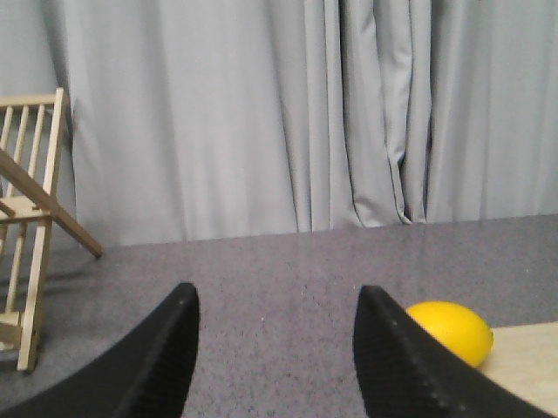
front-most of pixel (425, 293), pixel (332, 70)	Pixel (425, 293)
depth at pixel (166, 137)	28.5 inches
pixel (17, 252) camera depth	21.0 inches
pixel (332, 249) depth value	27.7 inches
